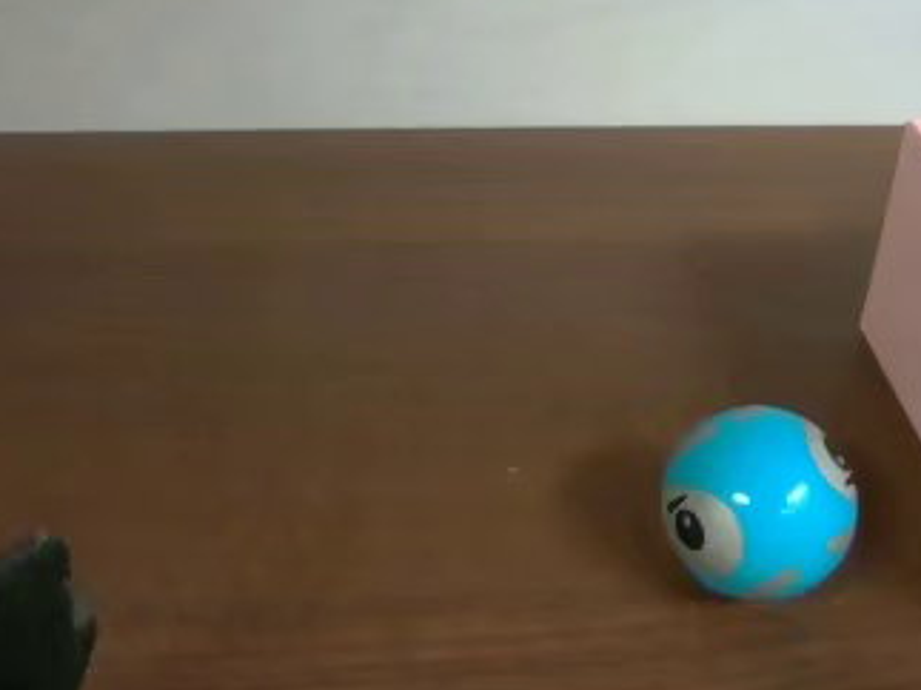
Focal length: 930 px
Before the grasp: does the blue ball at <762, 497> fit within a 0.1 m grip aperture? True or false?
true

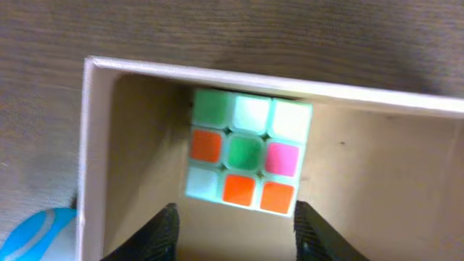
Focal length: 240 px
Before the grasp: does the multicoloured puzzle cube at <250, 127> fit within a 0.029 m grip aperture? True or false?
false

